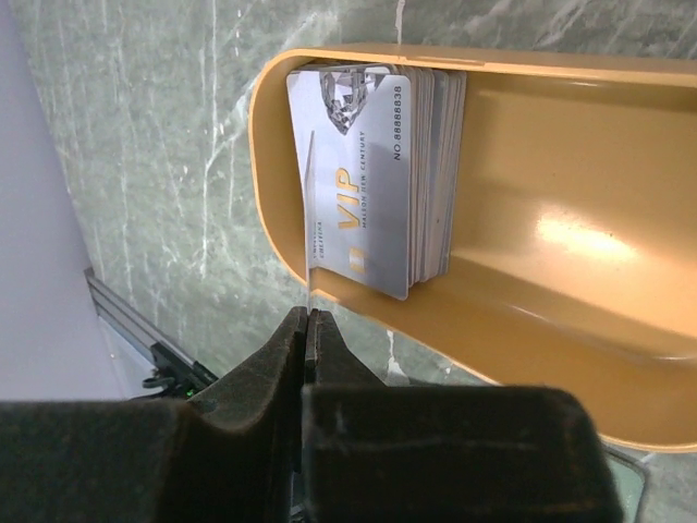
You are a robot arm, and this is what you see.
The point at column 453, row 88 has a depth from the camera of 0.168 meters.
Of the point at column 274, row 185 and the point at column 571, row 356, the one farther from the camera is the point at column 274, row 185.
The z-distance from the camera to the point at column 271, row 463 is 0.056 meters.
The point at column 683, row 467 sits 0.174 meters from the camera.
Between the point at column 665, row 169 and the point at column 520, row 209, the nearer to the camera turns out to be the point at column 665, row 169.
